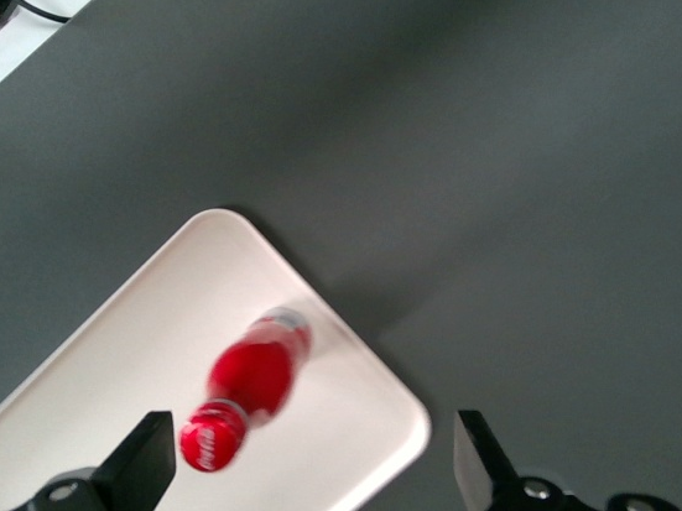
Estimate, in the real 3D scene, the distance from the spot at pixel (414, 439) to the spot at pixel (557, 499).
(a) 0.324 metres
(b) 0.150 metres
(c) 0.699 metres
(a)
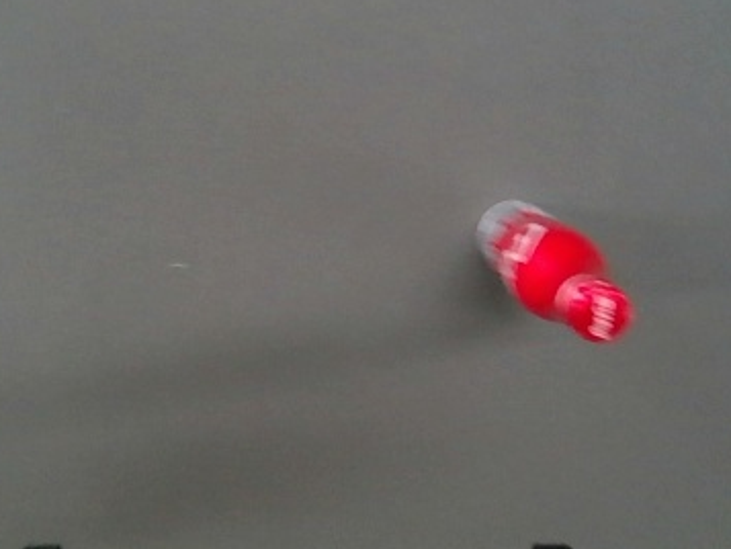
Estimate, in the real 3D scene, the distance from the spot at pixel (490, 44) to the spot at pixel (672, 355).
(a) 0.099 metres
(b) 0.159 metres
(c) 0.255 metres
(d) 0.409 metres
(c)
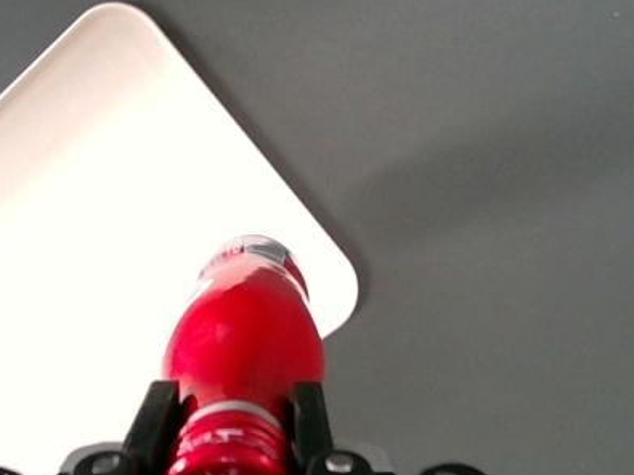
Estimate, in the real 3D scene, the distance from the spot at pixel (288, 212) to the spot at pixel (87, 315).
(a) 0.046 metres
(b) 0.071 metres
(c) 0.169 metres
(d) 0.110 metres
(c)
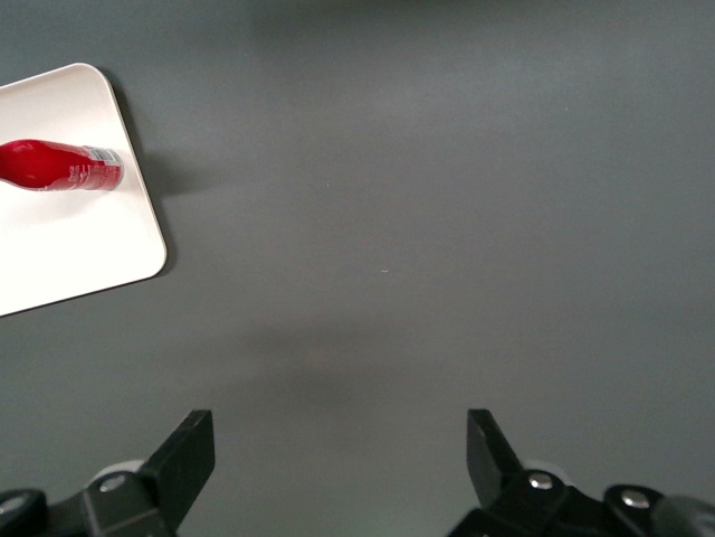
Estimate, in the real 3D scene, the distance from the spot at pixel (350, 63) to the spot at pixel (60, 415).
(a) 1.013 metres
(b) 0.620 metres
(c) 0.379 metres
(b)
